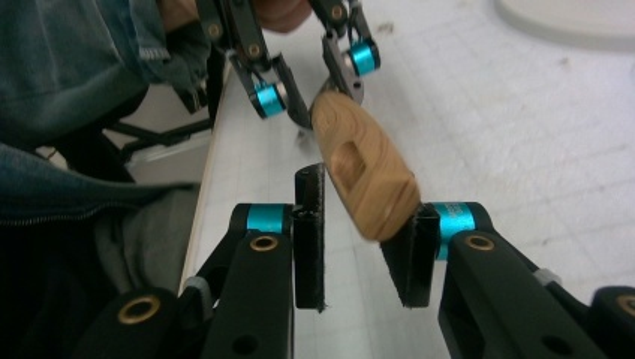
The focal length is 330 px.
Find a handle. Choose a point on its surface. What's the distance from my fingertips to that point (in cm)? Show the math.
Where the fingertips would meet: pixel (343, 197), depth ~ 11.2 cm
Handle: pixel (372, 175), depth ~ 8.1 cm
Ahead = object depth - fingertip depth = 8.1 - 11.2 = -3.1 cm
Right of the fingertips ~ 0.5 cm
Down from the fingertips ~ -0.7 cm
Straight-line distance = sqrt(ahead**2 + right**2 + down**2) = sqrt((-3.1)**2 + 0.5**2 + (-0.7)**2) = 3.2 cm
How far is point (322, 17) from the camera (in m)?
0.166
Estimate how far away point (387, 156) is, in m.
0.083
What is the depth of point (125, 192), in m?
0.340
